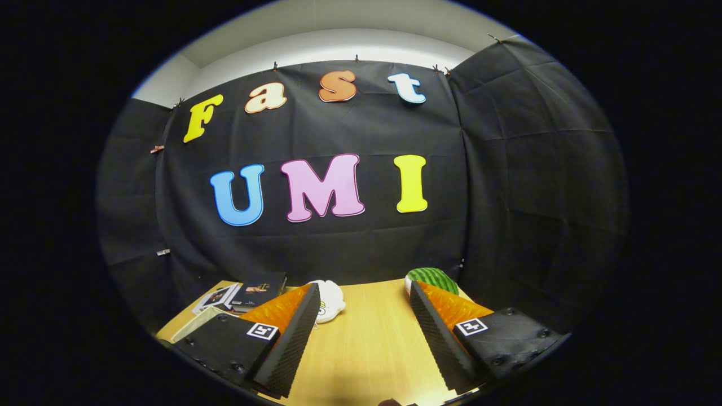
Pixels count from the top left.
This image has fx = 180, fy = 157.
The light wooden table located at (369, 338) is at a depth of 0.40 m.
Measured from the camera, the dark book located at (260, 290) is 0.49 m away.
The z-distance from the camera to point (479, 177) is 0.86 m.
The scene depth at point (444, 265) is 0.96 m.
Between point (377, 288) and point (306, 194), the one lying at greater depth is point (306, 194).
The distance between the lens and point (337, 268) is 0.85 m.
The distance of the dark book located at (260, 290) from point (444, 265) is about 0.94 m.
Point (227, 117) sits 0.65 m from the camera.
